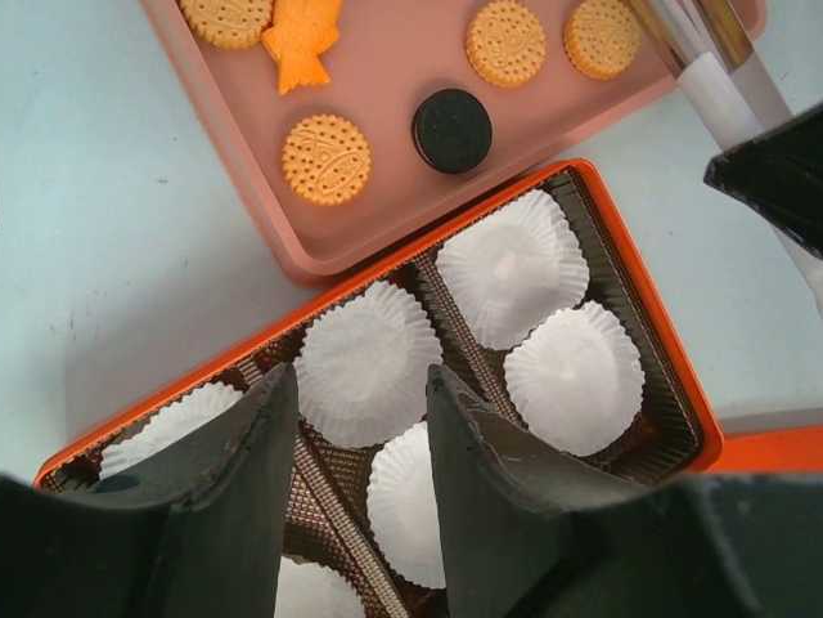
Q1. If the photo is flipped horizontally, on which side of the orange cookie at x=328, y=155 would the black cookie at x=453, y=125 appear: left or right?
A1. left

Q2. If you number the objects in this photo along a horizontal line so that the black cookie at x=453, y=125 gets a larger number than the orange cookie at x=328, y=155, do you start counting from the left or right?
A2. left

